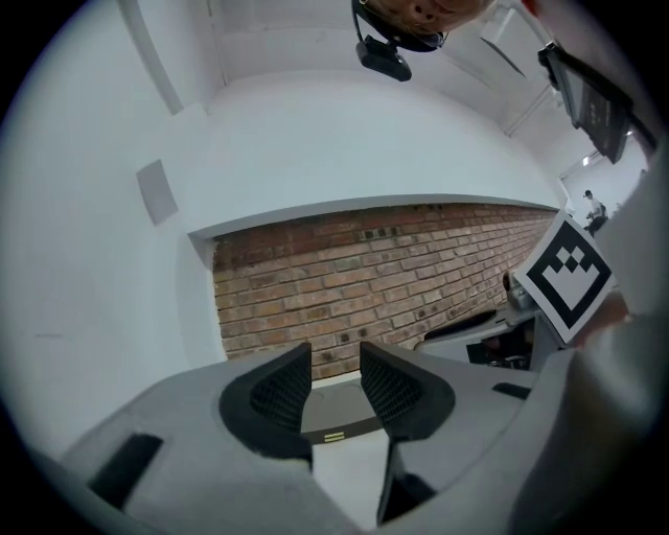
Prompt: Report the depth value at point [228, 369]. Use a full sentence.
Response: In camera coordinates, point [228, 369] has a depth of 5.7 centimetres.

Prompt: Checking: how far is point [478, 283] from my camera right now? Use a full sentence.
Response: The camera sees point [478, 283] at a depth of 72.1 centimetres.

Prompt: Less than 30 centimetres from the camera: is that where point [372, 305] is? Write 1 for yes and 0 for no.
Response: 0

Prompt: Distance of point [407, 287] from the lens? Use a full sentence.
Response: Point [407, 287] appears at a camera distance of 67.4 centimetres.

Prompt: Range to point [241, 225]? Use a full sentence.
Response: From the lens, point [241, 225] is about 56.8 centimetres away.

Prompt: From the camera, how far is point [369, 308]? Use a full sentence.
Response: The range from the camera to point [369, 308] is 63.8 centimetres.

